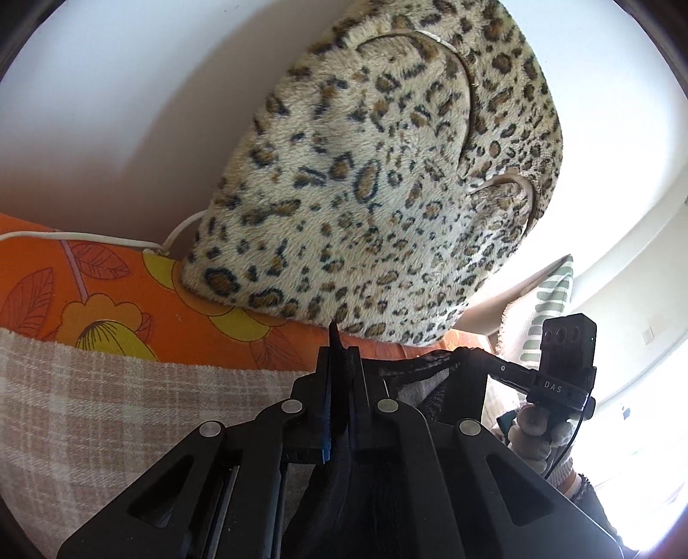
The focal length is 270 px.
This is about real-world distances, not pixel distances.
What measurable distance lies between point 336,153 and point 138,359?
6.93 inches

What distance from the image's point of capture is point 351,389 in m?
0.088

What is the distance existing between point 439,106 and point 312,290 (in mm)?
177

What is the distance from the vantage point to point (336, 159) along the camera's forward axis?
157 mm

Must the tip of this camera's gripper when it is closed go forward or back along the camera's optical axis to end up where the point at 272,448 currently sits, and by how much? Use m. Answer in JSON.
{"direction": "back", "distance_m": 0.072}

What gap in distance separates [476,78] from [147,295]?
29.6 cm

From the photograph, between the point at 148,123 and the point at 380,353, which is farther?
the point at 380,353

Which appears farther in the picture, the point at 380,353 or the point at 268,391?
the point at 380,353

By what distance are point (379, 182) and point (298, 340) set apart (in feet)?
0.463

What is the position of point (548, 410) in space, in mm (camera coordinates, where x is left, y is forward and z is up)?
(-216, 187, -128)

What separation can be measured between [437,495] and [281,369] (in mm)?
163

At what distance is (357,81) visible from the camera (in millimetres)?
122

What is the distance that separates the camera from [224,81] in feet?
0.474

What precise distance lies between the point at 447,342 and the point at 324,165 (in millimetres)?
402

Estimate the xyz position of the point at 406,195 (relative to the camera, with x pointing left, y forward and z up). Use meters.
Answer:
(-0.053, 0.198, 0.072)

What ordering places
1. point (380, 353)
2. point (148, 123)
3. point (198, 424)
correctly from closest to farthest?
point (198, 424) → point (148, 123) → point (380, 353)

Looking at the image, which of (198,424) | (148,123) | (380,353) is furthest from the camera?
(380,353)

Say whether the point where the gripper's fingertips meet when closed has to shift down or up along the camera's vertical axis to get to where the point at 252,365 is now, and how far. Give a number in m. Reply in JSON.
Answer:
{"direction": "down", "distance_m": 0.022}

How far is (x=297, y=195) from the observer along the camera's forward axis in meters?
0.163

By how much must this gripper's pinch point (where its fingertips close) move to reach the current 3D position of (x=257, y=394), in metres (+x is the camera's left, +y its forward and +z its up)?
(0.055, 0.030, -0.037)

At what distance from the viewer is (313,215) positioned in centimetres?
17.7

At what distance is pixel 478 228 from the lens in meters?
0.265

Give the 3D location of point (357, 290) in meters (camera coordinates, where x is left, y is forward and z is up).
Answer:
(-0.015, 0.234, -0.004)

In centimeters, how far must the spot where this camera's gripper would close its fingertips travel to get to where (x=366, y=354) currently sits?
14.7

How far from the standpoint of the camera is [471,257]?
291 mm

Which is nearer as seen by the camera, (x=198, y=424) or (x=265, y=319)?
(x=198, y=424)

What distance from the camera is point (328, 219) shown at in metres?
0.186
